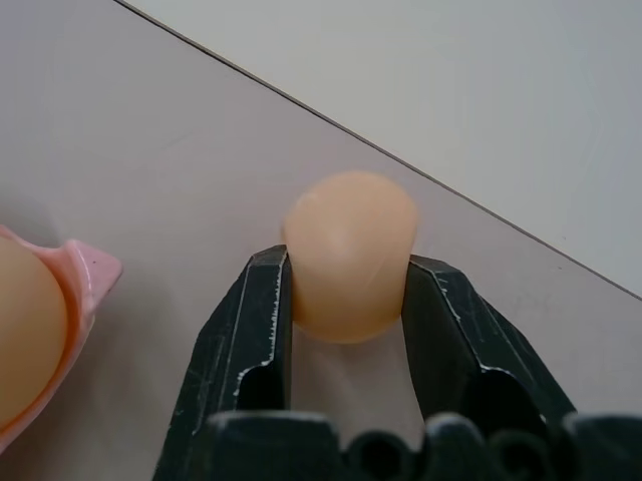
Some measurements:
### How far away from the viewer does the loose egg at pixel (351, 242) sit? Give it in meters.
0.084

### Depth reading at the spot at (452, 310)? Give it in meters.
0.068

### Where along the depth axis is the spot at (205, 72), counting from the camera? Give it in meters.
0.157

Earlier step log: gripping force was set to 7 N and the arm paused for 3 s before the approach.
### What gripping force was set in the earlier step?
The gripping force was set to 7 N.

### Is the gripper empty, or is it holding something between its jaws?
The gripper is holding something between its jaws.

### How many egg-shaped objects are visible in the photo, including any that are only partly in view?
Two egg-shaped objects are visible.

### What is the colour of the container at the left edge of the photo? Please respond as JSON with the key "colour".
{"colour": "pink"}

